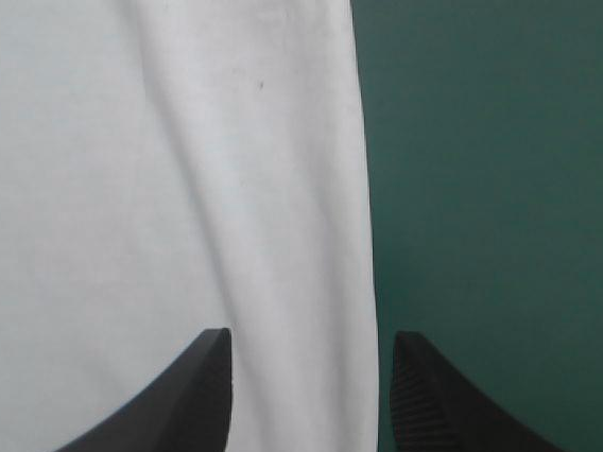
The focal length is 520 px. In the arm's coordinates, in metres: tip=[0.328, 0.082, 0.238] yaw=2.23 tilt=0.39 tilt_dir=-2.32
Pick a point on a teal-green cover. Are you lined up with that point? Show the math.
Teal-green cover: pixel (498, 160)
Spot straight below the gripper: (326, 297)
Offset right in the picture ≈ 0.089 m
Offset up in the picture ≈ 0.074 m
Picture right, in the arm's axes = (cos(yaw), sin(yaw)) = (cos(2.23), sin(2.23)) = (-0.612, 0.790)
Picture up, in the arm's axes = (-sin(yaw), cos(yaw)) = (-0.790, -0.612)
Move = offset right × picture right + offset up × picture up = 0.089 × (-0.612, 0.790) + 0.074 × (-0.790, -0.612) = (-0.113, 0.025) m
Target = tip + move = (0.328, 0.082) + (-0.113, 0.025) = (0.215, 0.107) m
Length of the move = √((-0.113)² + 0.025²) = 0.116 m
Lined up (within 0.02 m)? 0.116 ≥ 0.02, so no
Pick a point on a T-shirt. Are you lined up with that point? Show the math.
T-shirt: pixel (127, 160)
Spot straight below the gripper: (326, 297)
Offset right in the picture ≈ -0.108 m
Offset up in the picture ≈ 0.071 m
Picture right, in the arm's axes = (cos(yaw), sin(yaw)) = (cos(2.23), sin(2.23)) = (-0.612, 0.790)
Picture up, in the arm's axes = (-sin(yaw), cos(yaw)) = (-0.790, -0.612)
Move = offset right × picture right + offset up × picture up = -0.108 × (-0.612, 0.790) + 0.071 × (-0.790, -0.612) = (0.010, -0.129) m
Target = tip + move = (0.328, 0.082) + (0.010, -0.129) = (0.338, -0.047) m
Length of the move = √(0.010² + (-0.129)²) = 0.129 m
Lined up (within 0.02 m)? 0.129 ≥ 0.02, so no
